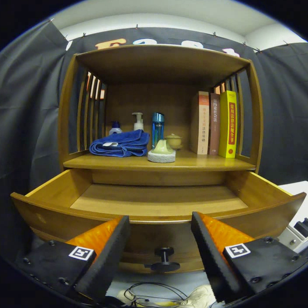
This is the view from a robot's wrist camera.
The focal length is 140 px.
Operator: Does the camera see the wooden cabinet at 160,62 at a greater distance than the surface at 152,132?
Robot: no
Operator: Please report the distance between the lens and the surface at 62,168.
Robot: 33.6 centimetres
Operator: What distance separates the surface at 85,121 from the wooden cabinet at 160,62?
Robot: 36.3 centimetres
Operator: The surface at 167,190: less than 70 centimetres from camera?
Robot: yes
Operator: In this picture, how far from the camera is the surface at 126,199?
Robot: 38.6 centimetres
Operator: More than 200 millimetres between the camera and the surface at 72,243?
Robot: no
